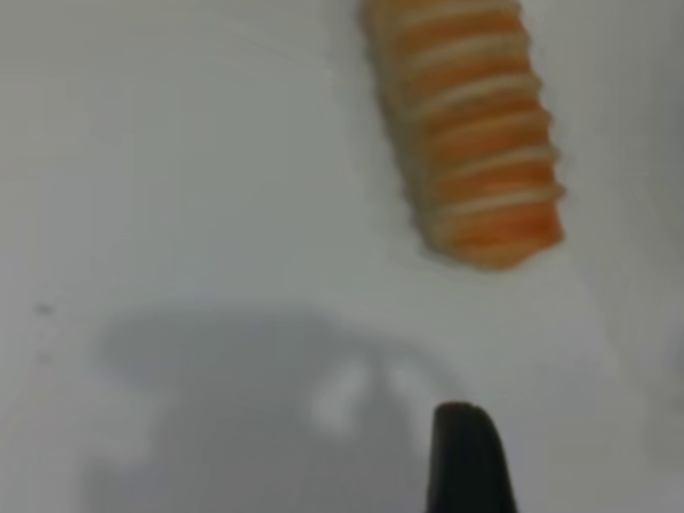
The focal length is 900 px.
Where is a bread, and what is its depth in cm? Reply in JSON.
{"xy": [465, 98], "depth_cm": 36.6}
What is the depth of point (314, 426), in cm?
38.0
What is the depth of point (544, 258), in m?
0.400
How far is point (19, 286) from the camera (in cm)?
38.0
